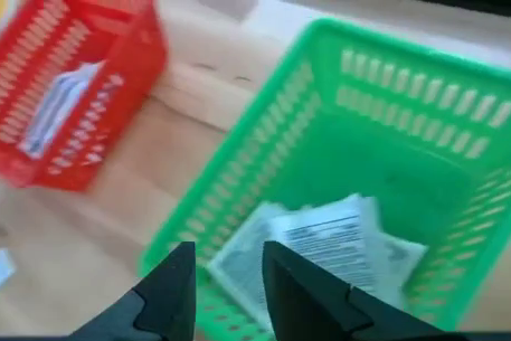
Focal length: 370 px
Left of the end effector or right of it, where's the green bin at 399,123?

Right

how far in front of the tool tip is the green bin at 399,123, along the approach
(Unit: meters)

Approx. 0.097 m

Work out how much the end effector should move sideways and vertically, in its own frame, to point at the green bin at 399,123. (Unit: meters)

Right: 0.093 m, up: 0.026 m

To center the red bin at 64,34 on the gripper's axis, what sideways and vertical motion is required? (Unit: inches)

Left: 4.9 in, up: 3.1 in

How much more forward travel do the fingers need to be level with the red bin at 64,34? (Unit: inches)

Approx. 9.0 in

